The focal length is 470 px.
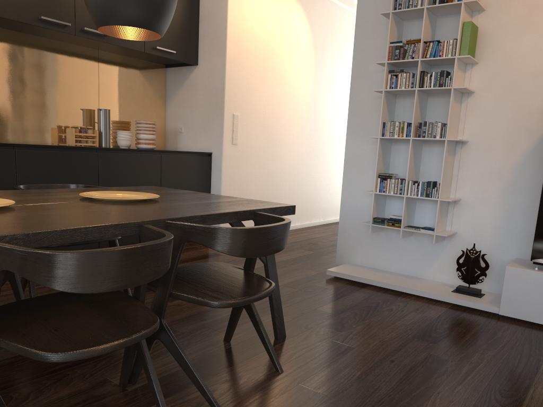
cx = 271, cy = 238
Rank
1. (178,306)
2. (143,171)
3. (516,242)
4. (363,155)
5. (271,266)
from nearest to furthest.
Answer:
(271,266), (178,306), (516,242), (363,155), (143,171)

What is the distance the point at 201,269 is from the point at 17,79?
2.84 metres

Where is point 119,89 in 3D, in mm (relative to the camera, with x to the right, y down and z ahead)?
(-1469, -1441, 4535)

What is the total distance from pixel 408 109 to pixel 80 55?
2.89 m

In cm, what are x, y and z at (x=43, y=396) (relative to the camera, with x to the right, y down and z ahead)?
(-84, 58, 172)

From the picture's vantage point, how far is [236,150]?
15.6ft

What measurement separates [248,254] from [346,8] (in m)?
5.35

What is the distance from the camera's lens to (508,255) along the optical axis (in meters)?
3.15

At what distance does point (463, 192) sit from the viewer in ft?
10.7

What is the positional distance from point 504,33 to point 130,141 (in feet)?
10.5

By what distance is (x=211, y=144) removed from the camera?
4675mm

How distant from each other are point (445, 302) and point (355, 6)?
14.3 ft

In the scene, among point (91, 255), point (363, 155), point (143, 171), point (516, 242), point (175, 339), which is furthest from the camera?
point (143, 171)

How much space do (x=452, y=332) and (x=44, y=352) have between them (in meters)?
2.13

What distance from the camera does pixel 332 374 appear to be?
2027 mm

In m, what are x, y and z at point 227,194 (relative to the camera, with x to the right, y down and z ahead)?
(-0.44, -0.45, 4.74)

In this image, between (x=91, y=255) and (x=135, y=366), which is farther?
(x=135, y=366)

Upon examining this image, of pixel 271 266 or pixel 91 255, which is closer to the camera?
pixel 91 255

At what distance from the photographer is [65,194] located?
223cm

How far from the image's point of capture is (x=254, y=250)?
1.67 m

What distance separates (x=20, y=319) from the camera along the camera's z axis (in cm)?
139

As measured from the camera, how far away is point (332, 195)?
21.1 feet
